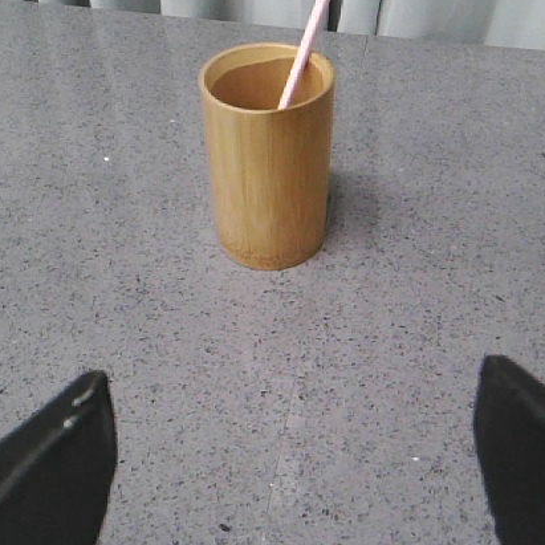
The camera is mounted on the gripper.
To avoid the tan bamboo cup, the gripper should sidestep right.
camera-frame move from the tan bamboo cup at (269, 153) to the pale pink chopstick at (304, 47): 0.8 in to the right, 2.7 in up and 1.2 in forward
